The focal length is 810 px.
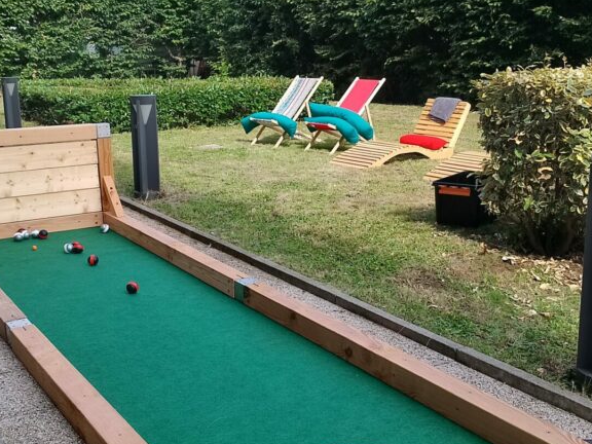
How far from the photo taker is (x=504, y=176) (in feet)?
20.9

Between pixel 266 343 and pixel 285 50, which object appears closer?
pixel 266 343

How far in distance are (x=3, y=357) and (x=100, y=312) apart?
2.73 ft

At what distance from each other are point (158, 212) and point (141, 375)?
414cm

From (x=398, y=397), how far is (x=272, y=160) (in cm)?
768

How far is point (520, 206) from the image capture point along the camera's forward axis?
623 centimetres

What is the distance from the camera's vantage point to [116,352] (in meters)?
4.55

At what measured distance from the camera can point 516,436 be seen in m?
3.35

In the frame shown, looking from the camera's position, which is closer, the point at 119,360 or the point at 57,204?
the point at 119,360

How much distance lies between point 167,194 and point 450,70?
37.5 ft

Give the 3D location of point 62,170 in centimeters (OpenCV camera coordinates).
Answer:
(-211, -47, 730)

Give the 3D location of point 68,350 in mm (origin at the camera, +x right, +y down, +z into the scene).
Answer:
(-1290, 731, 4564)

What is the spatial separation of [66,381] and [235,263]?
2.75m

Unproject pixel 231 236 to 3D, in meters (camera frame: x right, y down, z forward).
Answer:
(-0.56, 0.13, 7.11)

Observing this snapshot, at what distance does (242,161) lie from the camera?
37.1 feet

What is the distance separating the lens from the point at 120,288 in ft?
18.6

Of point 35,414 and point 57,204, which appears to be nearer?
point 35,414

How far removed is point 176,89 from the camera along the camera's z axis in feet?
50.2

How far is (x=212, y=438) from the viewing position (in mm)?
3553

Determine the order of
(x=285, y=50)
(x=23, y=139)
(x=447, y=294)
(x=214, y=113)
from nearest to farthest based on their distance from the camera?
(x=447, y=294), (x=23, y=139), (x=214, y=113), (x=285, y=50)

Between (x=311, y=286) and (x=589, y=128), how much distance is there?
2252 mm

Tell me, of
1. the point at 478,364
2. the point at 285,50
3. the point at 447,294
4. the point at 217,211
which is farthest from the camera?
the point at 285,50

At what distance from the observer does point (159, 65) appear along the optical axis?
26.7 metres
